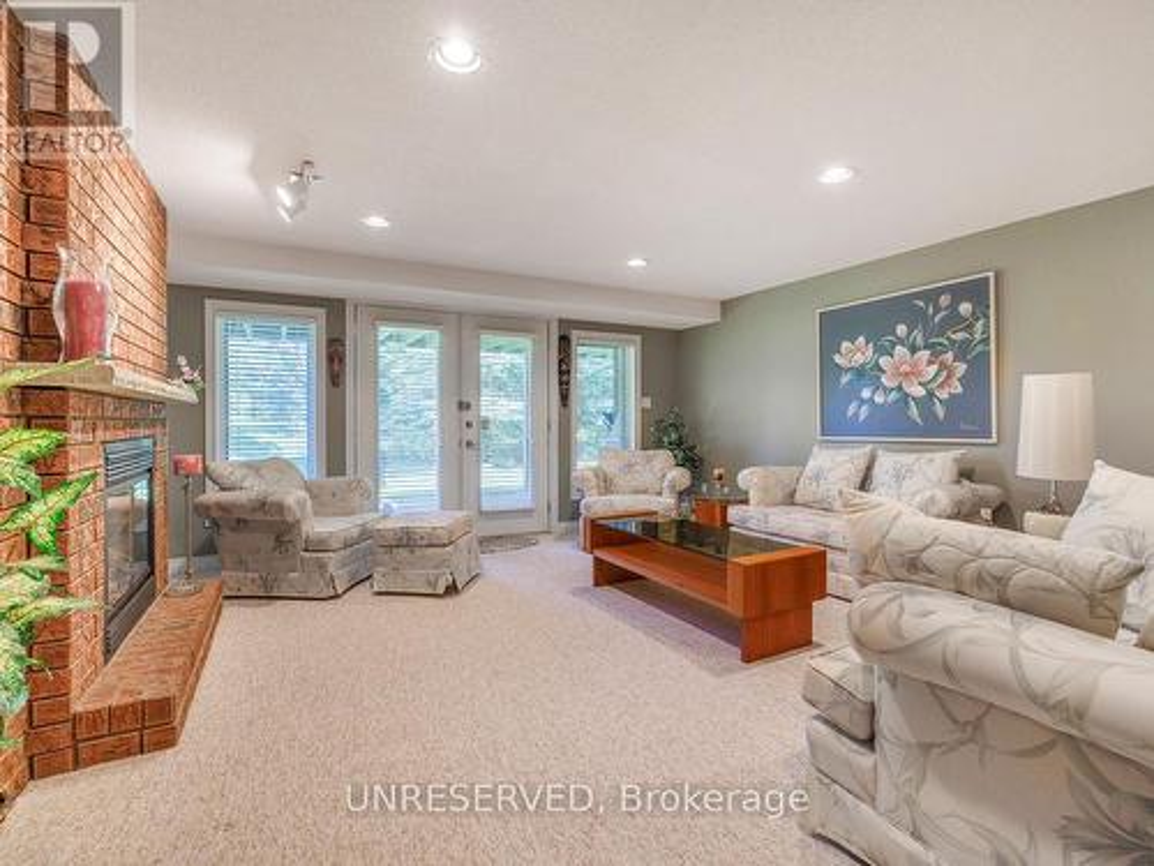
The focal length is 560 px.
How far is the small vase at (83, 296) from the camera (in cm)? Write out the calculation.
Endpoints: (70, 248), (76, 360)
True span ≈ 35.2 cm
Span in the image = √((76 - 70)² + (360 - 248)²) = 112 px
Depth = focal length × true span / span in the image = 560 × 35.2 / 112 = 176.0 cm
